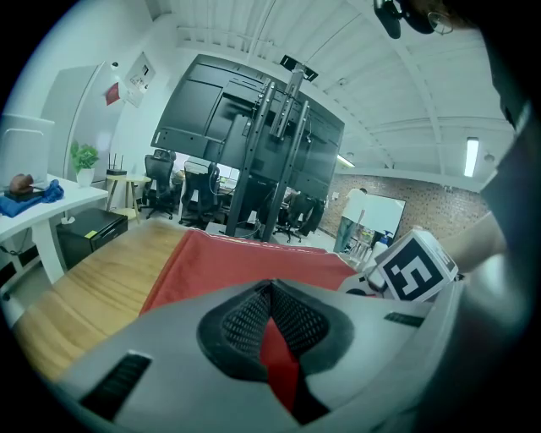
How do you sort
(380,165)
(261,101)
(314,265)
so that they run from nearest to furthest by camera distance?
(314,265)
(261,101)
(380,165)

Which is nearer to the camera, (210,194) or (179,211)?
(210,194)

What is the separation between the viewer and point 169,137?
1.715ft

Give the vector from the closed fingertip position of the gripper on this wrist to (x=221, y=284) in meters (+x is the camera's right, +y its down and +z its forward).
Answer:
(-0.108, 0.087, 0.118)

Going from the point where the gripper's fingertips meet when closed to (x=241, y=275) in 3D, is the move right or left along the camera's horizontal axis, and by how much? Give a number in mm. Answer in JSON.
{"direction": "left", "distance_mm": 78}

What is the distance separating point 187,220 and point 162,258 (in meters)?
2.286

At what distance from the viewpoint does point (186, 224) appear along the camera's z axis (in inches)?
81.17

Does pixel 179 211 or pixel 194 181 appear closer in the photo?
pixel 194 181

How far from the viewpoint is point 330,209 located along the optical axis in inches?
202.70

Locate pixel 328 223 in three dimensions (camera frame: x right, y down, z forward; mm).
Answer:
(2371, 381, 5077)

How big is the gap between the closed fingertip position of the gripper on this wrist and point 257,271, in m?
0.226

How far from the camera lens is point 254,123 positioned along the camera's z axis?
0.550m

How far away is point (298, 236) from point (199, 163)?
2771mm

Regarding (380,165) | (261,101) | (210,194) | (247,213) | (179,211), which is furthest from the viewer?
(380,165)

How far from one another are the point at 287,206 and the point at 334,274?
2799mm

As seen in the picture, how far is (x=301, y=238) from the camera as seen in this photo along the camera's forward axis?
3.403 metres

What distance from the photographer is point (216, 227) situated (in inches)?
31.72

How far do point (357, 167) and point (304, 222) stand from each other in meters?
3.410

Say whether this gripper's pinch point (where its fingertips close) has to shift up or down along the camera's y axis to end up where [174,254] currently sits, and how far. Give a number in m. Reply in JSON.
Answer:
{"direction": "down", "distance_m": 0.036}

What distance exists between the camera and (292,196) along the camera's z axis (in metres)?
2.960

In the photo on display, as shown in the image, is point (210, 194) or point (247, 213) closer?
point (247, 213)

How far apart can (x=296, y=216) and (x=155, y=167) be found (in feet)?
9.273

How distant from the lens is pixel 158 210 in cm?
215.9

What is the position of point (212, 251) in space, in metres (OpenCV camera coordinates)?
(-0.160, 0.101, 0.325)

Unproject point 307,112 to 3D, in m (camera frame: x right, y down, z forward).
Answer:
(0.207, -0.587, 0.613)

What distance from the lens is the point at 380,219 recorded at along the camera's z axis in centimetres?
275.4

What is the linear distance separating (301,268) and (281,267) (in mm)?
71
